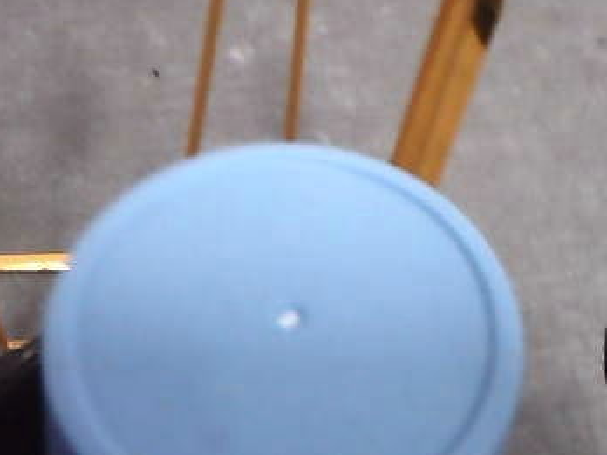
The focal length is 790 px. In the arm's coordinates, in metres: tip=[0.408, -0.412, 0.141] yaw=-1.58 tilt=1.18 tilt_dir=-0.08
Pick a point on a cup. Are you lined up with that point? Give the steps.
Cup: at (285, 328)
Spot straight below the gripper: (340, 349)
Error right in the picture ≈ -0.012 m
Error up in the picture ≈ -0.018 m, ignoring height (the point only appears above the landing spot because of the viewpoint)
Picture right, in the arm's axes = (cos(yaw), sin(yaw)) = (cos(-1.58), sin(-1.58)) = (-0.009, -1.000)
Picture up, in the arm's axes = (-sin(yaw), cos(yaw)) = (1.000, -0.009)
Move = error right × picture right + error up × picture up = -0.012 × (-0.009, -1.000) + (-0.018) × (1.000, -0.009) = (-0.018, 0.012) m
New position = tip + move = (0.408, -0.412) + (-0.018, 0.012) = (0.390, -0.400) m
Length of the move = √((-0.018)² + 0.012²) = 0.022 m
Lined up (within 0.02 m)? 0.022 ≥ 0.02, so no
